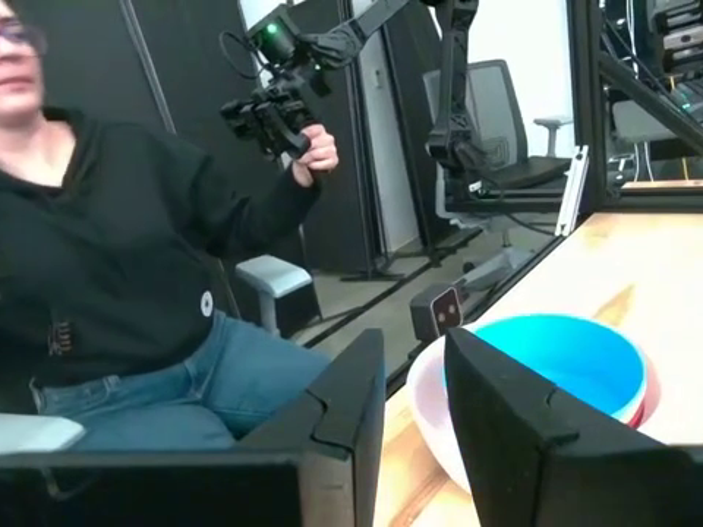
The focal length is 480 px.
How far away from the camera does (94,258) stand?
70.5 centimetres

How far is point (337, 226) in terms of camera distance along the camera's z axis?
3.353 metres

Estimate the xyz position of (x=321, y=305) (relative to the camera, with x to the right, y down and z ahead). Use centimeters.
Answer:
(-19.9, 28.3, 328.2)

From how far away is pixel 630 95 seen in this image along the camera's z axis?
0.672 meters

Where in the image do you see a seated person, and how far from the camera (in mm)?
[90, 251], 702 mm

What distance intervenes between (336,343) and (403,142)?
148.2 centimetres

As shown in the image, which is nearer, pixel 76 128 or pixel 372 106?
pixel 76 128

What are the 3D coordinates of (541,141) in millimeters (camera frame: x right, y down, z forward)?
(1159, -747, 2876)

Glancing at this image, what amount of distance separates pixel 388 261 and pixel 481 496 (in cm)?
363.2

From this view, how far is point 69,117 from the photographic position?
743mm

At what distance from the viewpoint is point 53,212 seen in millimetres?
681

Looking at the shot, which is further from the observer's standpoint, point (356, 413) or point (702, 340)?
point (702, 340)

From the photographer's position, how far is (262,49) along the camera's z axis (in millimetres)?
803

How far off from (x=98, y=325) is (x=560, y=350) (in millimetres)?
645

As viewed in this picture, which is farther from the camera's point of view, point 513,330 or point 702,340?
point 702,340

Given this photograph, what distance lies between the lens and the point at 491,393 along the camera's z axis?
75 mm

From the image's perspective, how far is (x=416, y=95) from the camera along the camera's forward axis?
3.128 m

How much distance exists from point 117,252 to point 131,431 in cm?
26.5
